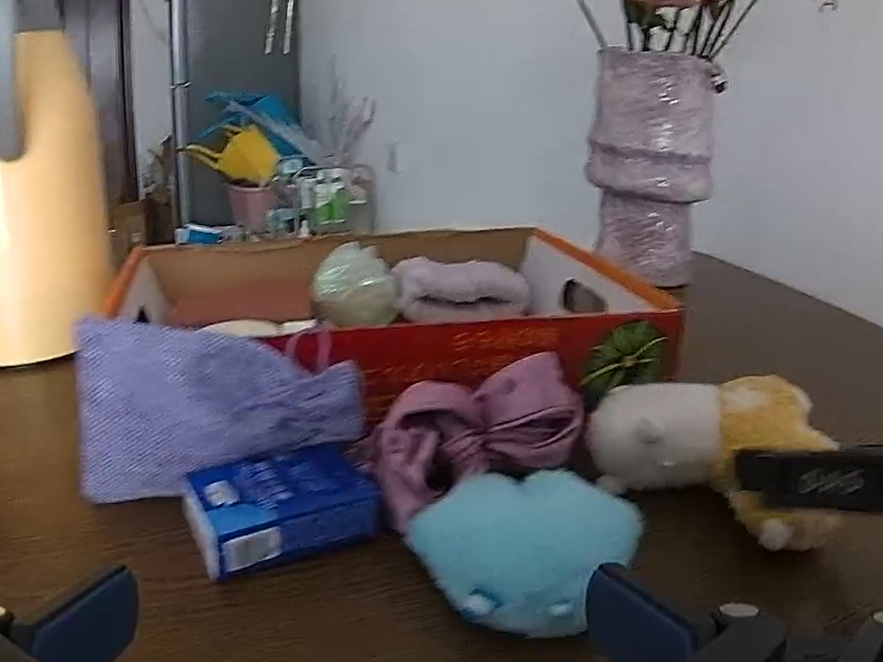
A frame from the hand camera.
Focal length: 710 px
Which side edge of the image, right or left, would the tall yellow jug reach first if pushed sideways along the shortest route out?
left
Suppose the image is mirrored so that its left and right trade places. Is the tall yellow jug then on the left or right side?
right
